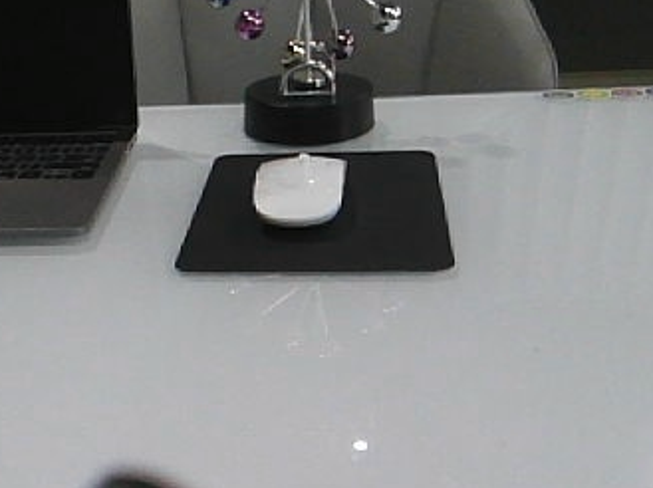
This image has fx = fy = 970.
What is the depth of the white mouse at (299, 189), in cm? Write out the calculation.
Physical span: about 5.8 cm
Endpoints: (254, 184), (340, 195)
Span in the image = sqrt((340 - 254)^2 + (195 - 184)^2) = 87 px
Distance from the camera = focal length * physical span / span in the image = 970 * 5.8 / 87 = 64.7 cm
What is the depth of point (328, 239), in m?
0.605
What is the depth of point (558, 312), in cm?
51.2
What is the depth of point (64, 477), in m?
0.415
